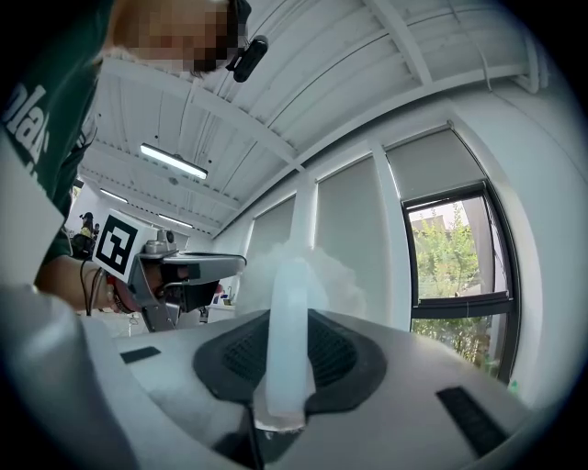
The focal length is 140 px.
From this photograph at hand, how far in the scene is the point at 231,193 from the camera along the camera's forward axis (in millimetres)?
2619

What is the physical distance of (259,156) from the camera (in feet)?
5.841

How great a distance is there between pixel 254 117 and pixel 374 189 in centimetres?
149.9

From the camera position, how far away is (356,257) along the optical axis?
3.475 ft

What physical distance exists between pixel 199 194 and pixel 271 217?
157.1 centimetres

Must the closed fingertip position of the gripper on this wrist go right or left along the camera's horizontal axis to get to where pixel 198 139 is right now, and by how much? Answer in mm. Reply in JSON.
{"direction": "left", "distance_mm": 1307}

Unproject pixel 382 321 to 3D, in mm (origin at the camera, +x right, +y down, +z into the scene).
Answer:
(588, 550, 756)

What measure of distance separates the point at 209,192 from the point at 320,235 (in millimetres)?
2438

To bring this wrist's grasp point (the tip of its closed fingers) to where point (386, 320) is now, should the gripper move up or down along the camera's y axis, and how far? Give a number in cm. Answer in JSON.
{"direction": "down", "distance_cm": 48.5}

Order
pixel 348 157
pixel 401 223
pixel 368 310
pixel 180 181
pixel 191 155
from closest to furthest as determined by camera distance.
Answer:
pixel 401 223 < pixel 368 310 < pixel 348 157 < pixel 191 155 < pixel 180 181

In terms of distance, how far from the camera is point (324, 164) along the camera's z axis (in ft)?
4.823

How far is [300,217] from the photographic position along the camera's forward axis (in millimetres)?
1521

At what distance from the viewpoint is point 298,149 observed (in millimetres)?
1623

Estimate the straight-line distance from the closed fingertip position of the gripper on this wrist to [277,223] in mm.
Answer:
2063

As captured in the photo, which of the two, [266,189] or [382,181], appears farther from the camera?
[266,189]

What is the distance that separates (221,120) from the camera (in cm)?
124.6

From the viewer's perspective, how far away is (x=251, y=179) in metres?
2.230

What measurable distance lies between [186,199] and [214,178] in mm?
1413

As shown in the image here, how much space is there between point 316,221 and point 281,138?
1.126 metres

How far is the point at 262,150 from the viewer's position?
1.678 meters

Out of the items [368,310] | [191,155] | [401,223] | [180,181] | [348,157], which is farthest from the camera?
[180,181]

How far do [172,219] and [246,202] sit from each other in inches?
105.55

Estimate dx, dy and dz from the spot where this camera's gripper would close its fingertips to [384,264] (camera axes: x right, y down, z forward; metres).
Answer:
(0.646, 0.129, 0.773)

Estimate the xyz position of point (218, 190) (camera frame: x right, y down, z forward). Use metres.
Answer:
(-1.553, -0.999, 2.558)

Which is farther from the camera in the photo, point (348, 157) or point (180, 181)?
point (180, 181)

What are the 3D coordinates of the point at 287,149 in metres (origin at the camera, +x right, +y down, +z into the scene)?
(-0.088, -1.114, 1.543)
